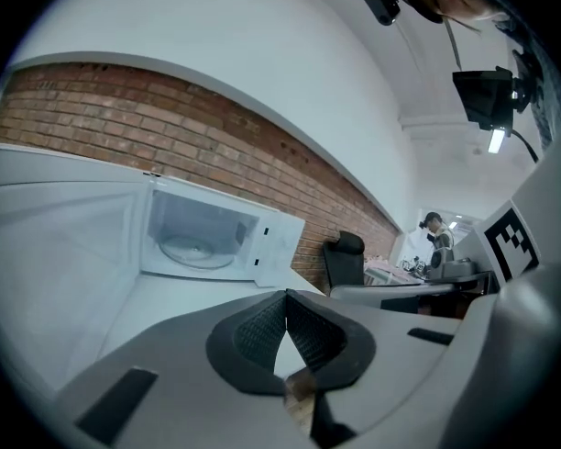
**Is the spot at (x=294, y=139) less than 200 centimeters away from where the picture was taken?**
yes

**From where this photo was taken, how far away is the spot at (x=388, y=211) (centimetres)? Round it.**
The camera is 145 centimeters from the spot at (x=388, y=211).

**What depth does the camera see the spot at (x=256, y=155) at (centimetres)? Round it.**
It's about 67 centimeters away.

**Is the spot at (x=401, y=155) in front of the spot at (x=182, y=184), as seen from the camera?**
no

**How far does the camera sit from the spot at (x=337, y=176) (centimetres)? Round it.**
It's roughly 103 centimeters from the lens.

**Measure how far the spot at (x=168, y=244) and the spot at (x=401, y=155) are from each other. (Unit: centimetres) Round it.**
Best guess: 253 centimeters.

